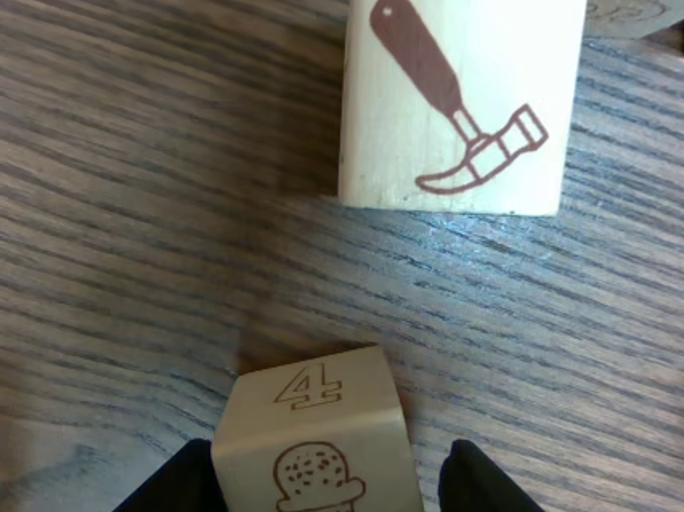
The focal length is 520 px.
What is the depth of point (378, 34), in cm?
6.6
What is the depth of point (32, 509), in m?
0.116
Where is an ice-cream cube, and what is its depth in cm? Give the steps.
Location: (317, 461)
Edges: (223, 494), (411, 453)
Span in the image = sqrt((411 - 223)^2 + (494 - 453)^2) = 192 px
Actual span: about 3.0 cm
Distance from the camera = focal length * actual span / span in the image = 520 * 3.0 / 192 = 8.1 cm
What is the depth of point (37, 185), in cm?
10.1
